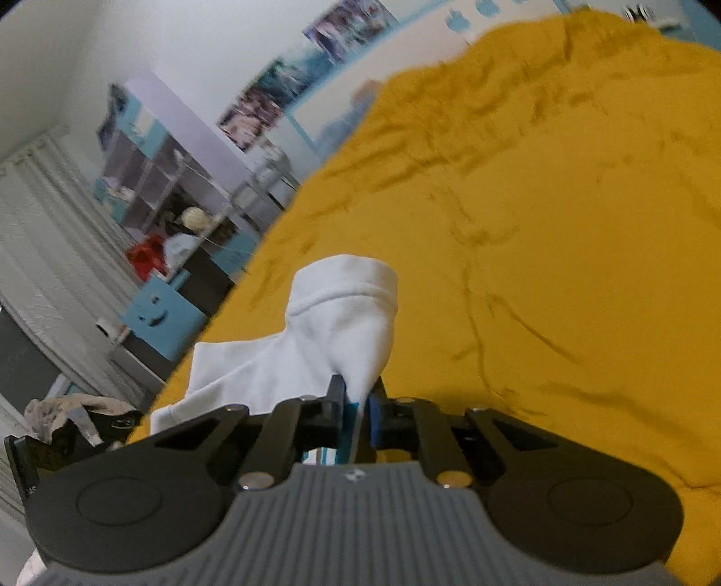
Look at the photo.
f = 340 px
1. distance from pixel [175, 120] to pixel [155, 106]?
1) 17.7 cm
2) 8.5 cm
1
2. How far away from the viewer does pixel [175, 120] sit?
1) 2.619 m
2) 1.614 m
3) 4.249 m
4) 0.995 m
2
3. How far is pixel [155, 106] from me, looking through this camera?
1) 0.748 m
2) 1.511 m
2
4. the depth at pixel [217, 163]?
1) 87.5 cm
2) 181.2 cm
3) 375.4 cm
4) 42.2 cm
2
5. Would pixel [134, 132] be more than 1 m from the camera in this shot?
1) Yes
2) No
1
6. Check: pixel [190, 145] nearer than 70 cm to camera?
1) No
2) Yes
1
